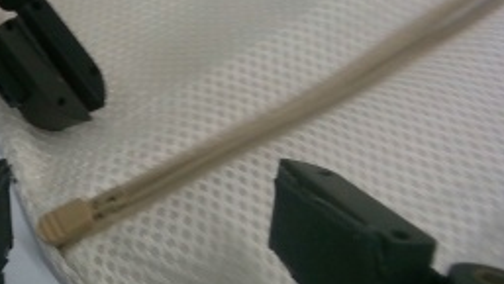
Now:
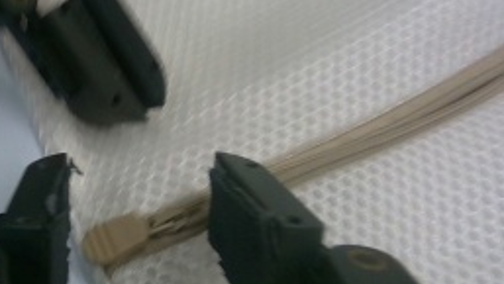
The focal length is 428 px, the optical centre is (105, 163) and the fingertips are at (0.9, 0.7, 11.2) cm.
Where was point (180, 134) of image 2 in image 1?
[122, 128]
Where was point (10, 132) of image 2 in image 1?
out of view
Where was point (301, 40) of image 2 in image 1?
[221, 42]
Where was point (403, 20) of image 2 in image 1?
[304, 20]
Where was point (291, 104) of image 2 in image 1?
[216, 95]
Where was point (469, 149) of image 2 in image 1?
[370, 121]
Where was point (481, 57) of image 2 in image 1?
[372, 47]
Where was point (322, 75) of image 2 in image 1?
[241, 68]
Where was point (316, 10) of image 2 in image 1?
[234, 17]
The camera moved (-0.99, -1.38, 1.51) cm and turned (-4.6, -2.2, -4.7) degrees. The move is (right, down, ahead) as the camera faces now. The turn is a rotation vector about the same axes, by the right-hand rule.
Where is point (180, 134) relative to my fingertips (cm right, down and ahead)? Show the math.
Match in image 1: (122, 128)
Lens distortion: small
Without the rotation = (122, 128) rotated by (4.6, 2.2, 4.7) degrees = (143, 95)
Shift in y = 95 - 134 = -39 px
Pixels from centre = 95 - 163 = -68 px
Depth = (focal length · move down - pixels from centre · move ahead) / shift = (428 · (-1.38) - (-68) · 1.51) / (-39) = (-590.64 - (-102.68)) / (-39) = -487.96 / (-39) = 12.5 cm
Right of the camera = (x - centre x) · depth / focal length = (180 - 105) · 12.5 / 428 = 2.2 cm
Down from the camera = (y - centre y) · depth / focal length = (134 - 163) · 12.5 / 428 = -0.8 cm
Offset = (right, down, depth) - fingertips = (2.2, -0.8, 12.5) - (0.9, 0.7, 11.2) = (1.3, -1.5, 1.3) cm
Between the fingers? no
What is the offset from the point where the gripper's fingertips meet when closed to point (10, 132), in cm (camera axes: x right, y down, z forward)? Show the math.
Match in image 1: out of view, so can't triangulate
Depth ≈ 14.1 cm
Right of the camera = (x - centre x) · depth / focal length = (10 - 105) · 14.1 / 428 = -3.1 cm
Down from the camera = (y - centre y) · depth / focal length = (132 - 163) · 14.1 / 428 = -1.0 cm
Offset = (right, down, depth) - fingertips = (-3.1, -1.0, 14.1) - (0.9, 0.7, 11.2) = (-4.0, -1.7, 2.9) cm
Between the fingers? no
